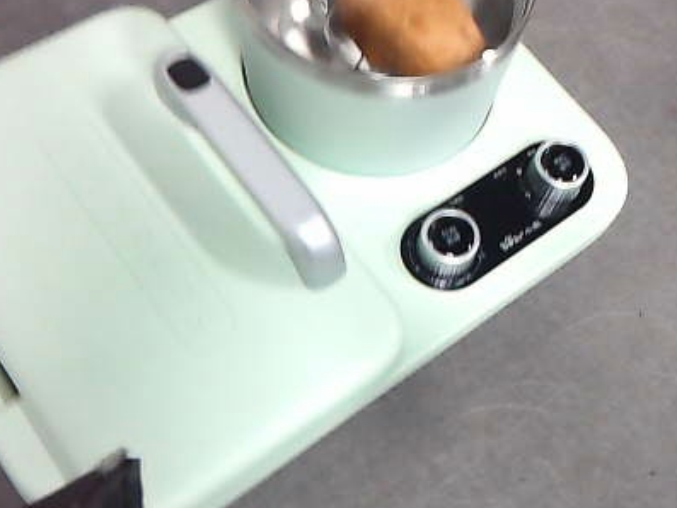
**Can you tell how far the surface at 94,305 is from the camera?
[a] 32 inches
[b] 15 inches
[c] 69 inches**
b

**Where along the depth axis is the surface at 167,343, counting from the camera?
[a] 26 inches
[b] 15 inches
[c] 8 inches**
b

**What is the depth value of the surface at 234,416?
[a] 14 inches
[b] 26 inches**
a

